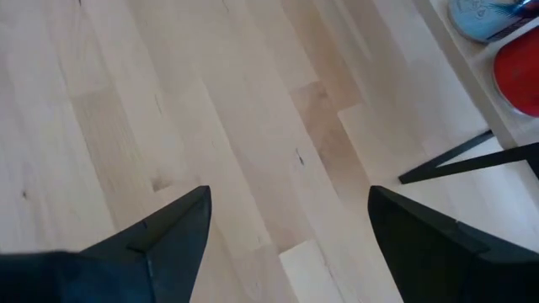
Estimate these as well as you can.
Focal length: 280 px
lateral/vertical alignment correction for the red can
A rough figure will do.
7 inches to the right; 2 inches up.
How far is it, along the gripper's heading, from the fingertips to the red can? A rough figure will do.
4 inches.
